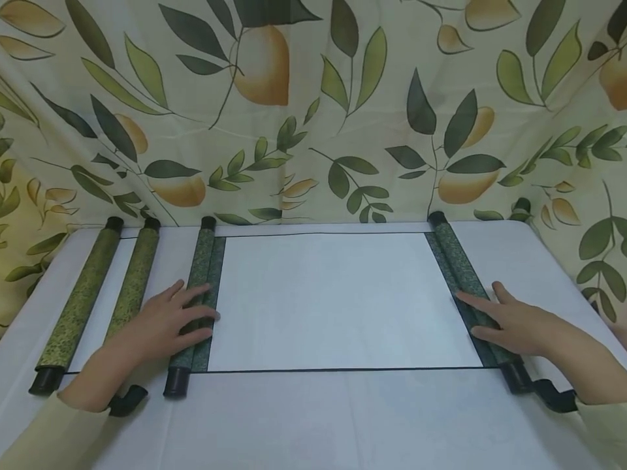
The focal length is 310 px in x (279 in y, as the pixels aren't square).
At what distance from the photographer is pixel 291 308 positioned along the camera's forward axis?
21.31 inches

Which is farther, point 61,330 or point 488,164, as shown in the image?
point 488,164

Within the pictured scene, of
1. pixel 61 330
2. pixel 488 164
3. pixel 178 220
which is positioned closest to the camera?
pixel 61 330

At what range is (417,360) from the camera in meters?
0.494

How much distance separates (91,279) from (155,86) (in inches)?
15.24

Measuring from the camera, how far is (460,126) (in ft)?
1.718

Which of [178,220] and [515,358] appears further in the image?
[178,220]

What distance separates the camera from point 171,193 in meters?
0.598

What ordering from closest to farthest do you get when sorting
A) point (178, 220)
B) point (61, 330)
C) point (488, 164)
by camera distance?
1. point (61, 330)
2. point (488, 164)
3. point (178, 220)

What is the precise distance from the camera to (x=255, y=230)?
675mm

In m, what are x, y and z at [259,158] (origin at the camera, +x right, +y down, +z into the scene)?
(-0.098, -0.153, 0.552)

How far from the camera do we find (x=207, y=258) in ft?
1.944

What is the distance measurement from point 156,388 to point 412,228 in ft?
1.893

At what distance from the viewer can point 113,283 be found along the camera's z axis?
548mm

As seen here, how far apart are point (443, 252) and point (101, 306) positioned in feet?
2.128

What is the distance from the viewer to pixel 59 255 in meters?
0.605

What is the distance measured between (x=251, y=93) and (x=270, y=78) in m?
0.036

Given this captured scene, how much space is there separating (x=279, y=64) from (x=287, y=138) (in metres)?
0.111

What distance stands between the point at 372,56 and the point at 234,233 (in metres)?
0.432

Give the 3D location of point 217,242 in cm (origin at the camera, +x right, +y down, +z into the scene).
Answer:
(-20.5, 1.7, 64.8)

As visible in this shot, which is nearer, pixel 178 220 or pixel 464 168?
pixel 464 168

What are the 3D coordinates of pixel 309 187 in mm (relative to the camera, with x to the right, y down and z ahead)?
(-9, -103, 611)

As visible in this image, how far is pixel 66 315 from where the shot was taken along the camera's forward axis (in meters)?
0.479
